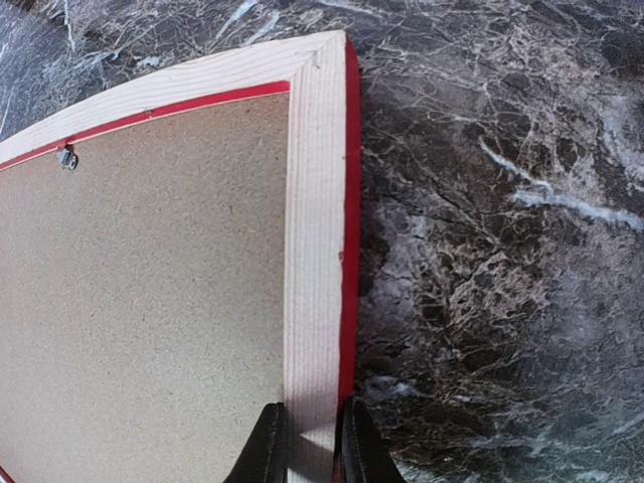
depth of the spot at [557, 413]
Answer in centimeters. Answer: The camera is 8.1cm from the spot at [557, 413].
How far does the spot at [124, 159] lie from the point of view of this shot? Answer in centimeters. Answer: Roughly 12.5cm.
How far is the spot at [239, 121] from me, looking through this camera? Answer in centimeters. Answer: I'd estimate 10.9cm.
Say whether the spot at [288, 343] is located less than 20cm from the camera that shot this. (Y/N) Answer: Y
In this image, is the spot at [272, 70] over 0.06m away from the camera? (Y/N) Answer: Y
